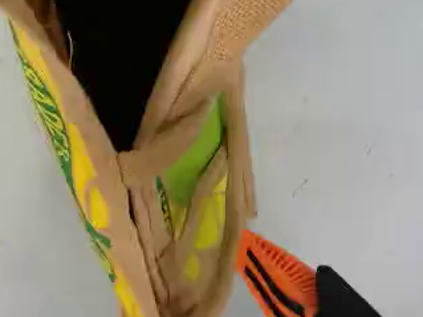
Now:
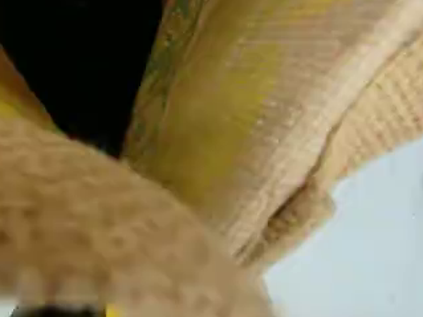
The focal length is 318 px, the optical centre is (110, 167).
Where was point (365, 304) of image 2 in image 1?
out of view
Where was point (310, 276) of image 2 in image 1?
[384, 251]
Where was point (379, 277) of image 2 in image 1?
out of view
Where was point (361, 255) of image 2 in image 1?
out of view
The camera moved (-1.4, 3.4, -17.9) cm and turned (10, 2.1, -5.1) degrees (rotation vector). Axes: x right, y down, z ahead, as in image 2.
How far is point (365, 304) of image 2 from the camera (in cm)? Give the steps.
In image 1: out of view, so can't triangulate
Depth: about 68.9 cm
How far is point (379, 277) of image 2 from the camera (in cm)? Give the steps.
In image 1: out of view, so can't triangulate
Depth: about 67.2 cm
